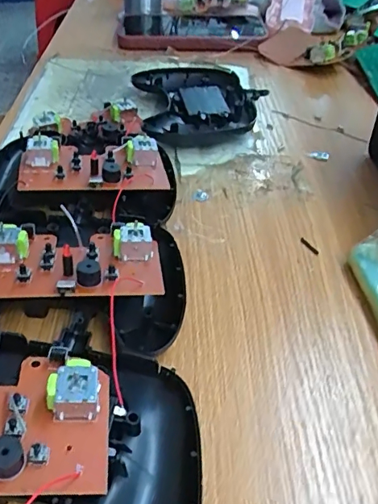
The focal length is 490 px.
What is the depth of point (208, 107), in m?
0.408
